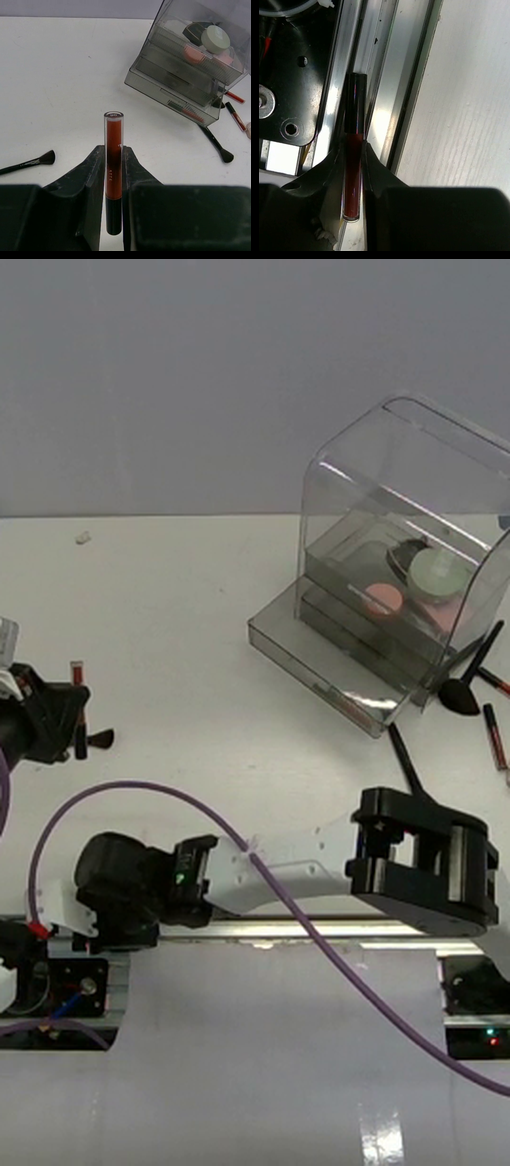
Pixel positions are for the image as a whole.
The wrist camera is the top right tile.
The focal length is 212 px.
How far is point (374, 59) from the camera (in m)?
0.133
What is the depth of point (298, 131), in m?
0.127
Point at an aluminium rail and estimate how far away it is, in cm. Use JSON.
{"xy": [376, 73], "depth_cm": 13.4}
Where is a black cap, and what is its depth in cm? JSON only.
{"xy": [356, 104], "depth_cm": 13.1}
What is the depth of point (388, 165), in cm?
14.6
